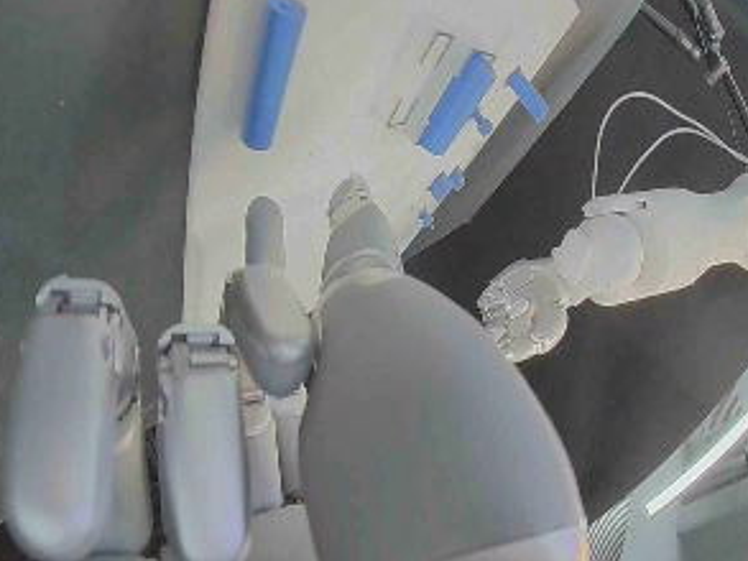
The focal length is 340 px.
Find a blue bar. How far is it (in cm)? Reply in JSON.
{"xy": [463, 95], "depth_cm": 18.7}
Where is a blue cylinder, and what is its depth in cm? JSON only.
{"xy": [284, 16], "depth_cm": 9.3}
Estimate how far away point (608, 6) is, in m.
0.314
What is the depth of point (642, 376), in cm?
71.6
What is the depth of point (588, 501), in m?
0.907
